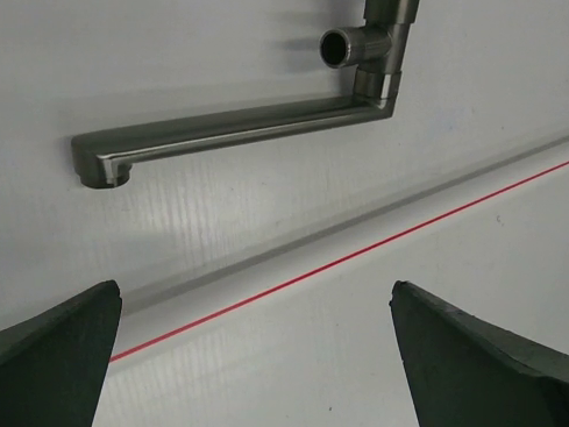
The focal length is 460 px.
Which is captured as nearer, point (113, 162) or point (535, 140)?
point (113, 162)

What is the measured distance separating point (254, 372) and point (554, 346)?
1.009ft

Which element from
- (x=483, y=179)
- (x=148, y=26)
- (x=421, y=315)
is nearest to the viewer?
(x=421, y=315)

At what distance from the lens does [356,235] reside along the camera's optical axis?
298 mm

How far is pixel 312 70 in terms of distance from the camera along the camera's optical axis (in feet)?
0.938

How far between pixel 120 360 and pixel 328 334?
0.140m

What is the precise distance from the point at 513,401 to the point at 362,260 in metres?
0.229

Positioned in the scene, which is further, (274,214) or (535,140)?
(535,140)

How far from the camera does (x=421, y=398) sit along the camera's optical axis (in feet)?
0.402

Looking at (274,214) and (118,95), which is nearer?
(118,95)

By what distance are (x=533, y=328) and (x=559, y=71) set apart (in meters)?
0.224

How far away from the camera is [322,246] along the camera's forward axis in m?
0.287

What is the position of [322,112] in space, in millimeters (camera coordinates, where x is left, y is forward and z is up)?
(-22, 271, 59)

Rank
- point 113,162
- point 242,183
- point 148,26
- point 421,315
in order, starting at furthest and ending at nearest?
point 242,183, point 148,26, point 113,162, point 421,315

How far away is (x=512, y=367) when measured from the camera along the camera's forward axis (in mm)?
82

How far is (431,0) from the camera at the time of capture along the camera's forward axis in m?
0.334

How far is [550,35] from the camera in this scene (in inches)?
15.84

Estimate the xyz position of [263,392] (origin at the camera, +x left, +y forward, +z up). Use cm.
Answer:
(1.3, 27.7, -11.1)

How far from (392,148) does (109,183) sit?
19.4 cm

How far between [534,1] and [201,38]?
11.59 inches

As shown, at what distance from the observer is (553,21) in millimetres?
403

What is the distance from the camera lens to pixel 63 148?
21.8 cm

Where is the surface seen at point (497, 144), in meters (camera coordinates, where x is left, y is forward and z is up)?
(-0.169, 0.374, 0.054)
